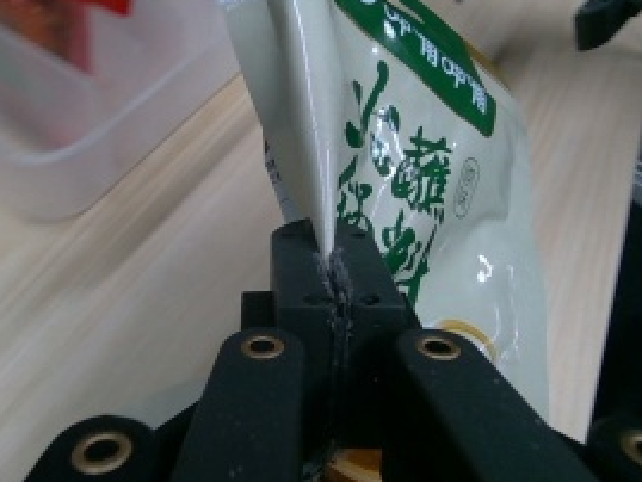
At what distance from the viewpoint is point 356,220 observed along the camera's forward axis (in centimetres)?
11.2

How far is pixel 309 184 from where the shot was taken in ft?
0.31

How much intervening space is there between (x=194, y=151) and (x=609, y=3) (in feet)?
0.61

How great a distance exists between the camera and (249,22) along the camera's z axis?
93 mm

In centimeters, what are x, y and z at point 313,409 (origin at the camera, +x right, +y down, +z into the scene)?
(-0.1, 2.6, 8.1)

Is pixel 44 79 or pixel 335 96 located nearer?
pixel 335 96

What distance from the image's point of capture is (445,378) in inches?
2.69

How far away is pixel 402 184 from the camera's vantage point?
119 millimetres

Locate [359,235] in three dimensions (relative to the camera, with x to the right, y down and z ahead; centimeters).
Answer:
(0.7, -0.1, 10.3)

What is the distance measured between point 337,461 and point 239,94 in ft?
0.74

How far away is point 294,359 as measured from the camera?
7.0cm

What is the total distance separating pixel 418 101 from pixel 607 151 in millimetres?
253

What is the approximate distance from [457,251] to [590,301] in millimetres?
157

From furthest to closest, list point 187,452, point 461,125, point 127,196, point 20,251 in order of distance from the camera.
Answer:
point 127,196 > point 20,251 > point 461,125 > point 187,452

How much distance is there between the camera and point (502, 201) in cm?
15.8

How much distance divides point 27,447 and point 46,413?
1.2 cm

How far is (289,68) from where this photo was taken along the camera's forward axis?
0.299 ft

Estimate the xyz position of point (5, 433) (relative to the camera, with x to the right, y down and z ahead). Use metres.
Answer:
(-0.106, 0.065, 0.165)

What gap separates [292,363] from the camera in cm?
6.9

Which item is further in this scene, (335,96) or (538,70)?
(538,70)

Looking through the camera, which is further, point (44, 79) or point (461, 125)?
point (44, 79)

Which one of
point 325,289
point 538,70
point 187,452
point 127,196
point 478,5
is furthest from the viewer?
point 478,5

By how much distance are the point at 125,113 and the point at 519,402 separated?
0.17m
